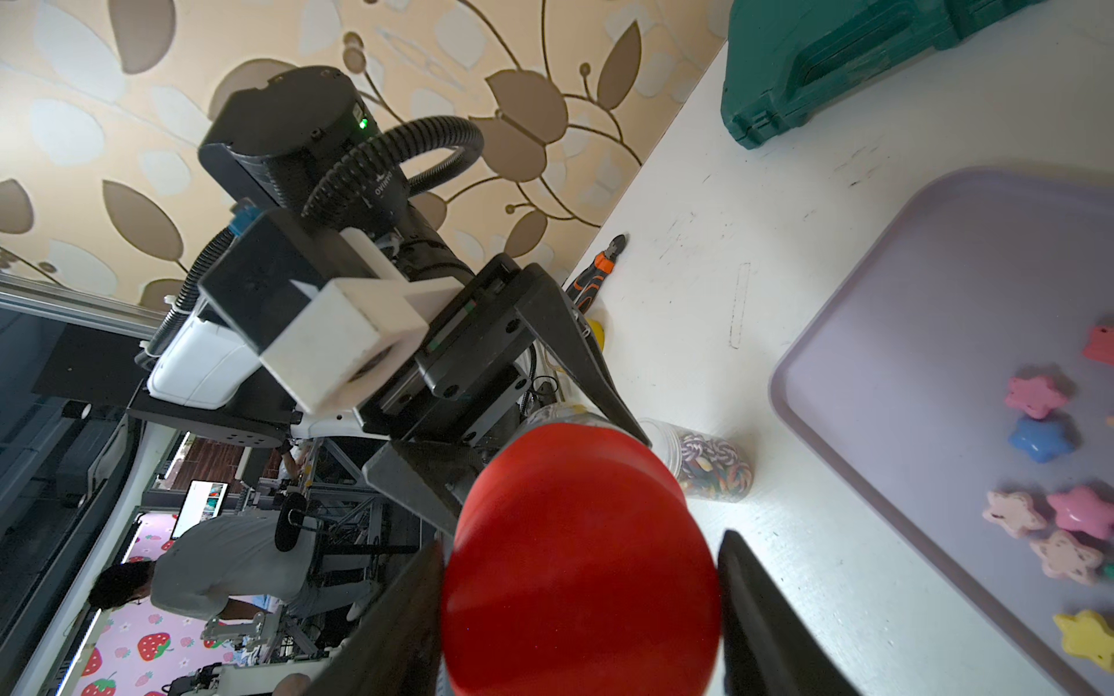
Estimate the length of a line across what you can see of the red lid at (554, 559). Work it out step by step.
Actual size ≈ 6.0 cm
Opposite edges: (450, 559), (712, 559)
Apparent size = 712 - 450 = 262 px
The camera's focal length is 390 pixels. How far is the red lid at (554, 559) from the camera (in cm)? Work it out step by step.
Distance = focal length · actual size / apparent size = 390 · 6.0 / 262 = 8.9 cm
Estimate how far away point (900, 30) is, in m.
0.326
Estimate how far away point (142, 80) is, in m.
0.490
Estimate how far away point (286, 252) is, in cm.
11.2
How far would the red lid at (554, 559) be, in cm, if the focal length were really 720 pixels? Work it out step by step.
Distance = focal length · actual size / apparent size = 720 · 6.0 / 262 = 16.5 cm
